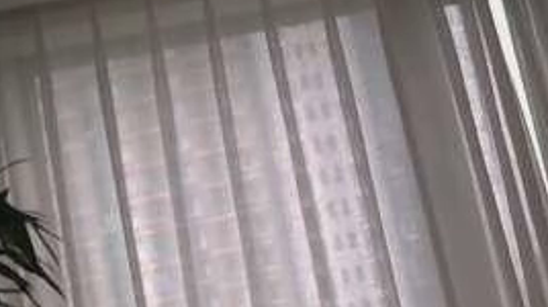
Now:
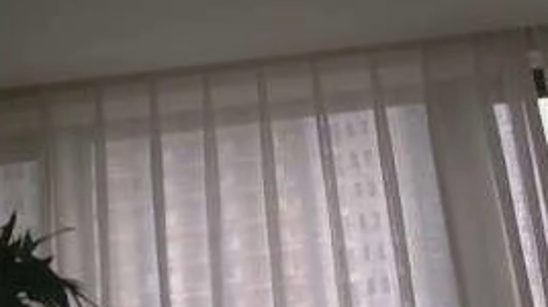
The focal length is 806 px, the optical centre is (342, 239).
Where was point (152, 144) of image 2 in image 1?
[98, 73]
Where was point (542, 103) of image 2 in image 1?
[494, 2]
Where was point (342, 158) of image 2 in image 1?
[296, 80]
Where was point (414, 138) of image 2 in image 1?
[367, 47]
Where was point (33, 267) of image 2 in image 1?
out of view
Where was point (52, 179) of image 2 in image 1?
out of view
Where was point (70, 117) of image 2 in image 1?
[11, 49]
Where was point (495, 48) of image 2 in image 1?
out of view
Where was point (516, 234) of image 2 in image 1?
[475, 137]
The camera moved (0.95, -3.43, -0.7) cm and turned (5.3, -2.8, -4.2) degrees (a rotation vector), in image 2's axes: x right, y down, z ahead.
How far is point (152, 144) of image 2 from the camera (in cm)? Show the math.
Match in image 1: (98, 73)
Lens distortion: small
Corrected for the turn = (98, 73) rotated by (-5.3, 2.8, 4.2) degrees = (153, 136)
Parallax in y = 136 - 144 = -8 px, too small to triangulate
Depth by eye: about 270.5 cm
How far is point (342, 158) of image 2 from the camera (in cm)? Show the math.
Match in image 1: (296, 80)
Lens distortion: small
Corrected for the turn = (296, 80) rotated by (-5.3, 2.8, 4.2) degrees = (345, 155)
Parallax in x = 345 - 342 = 3 px, too small to triangulate
Depth by eye: about 267.6 cm
